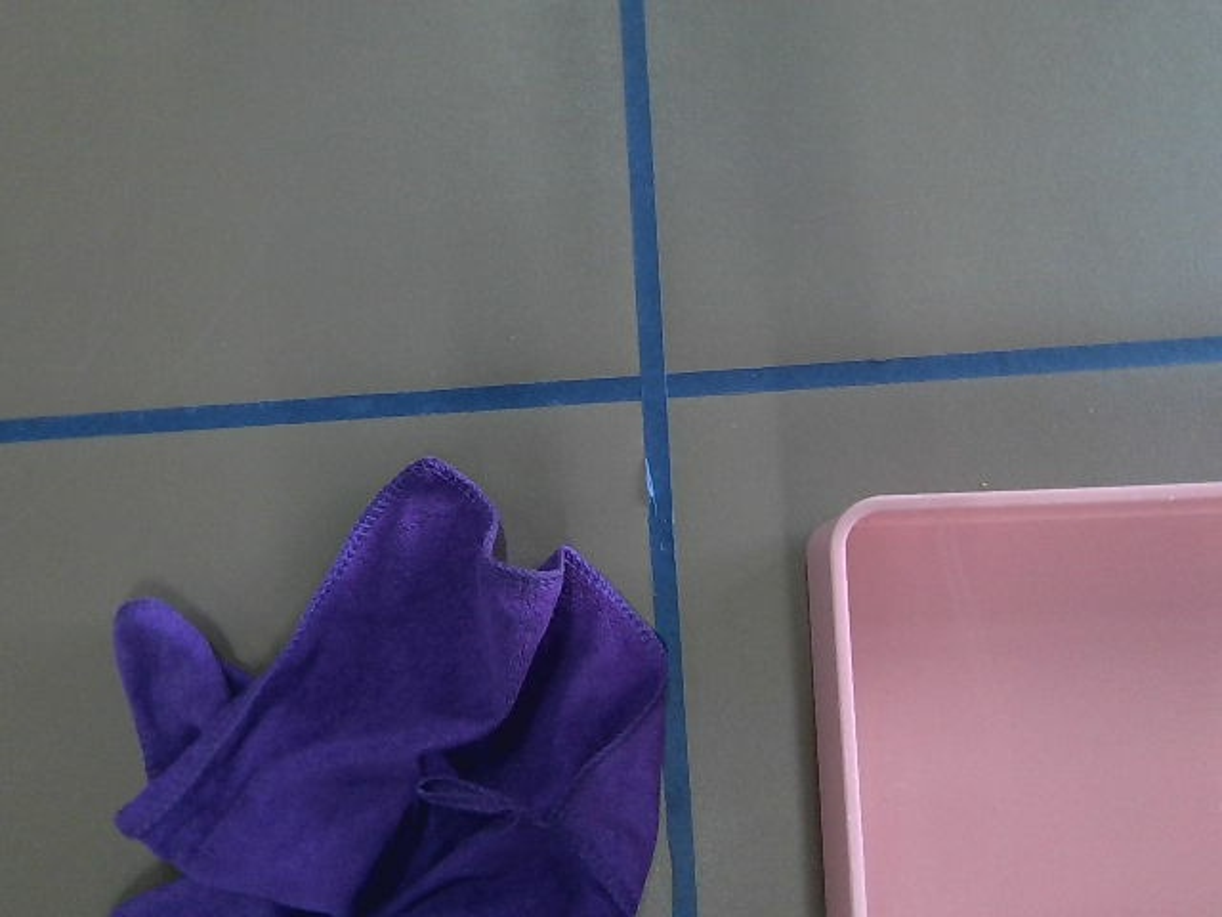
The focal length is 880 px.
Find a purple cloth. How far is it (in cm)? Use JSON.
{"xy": [400, 747], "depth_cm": 33.2}
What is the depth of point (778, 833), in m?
0.35
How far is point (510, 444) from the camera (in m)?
0.36
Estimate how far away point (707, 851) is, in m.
0.35
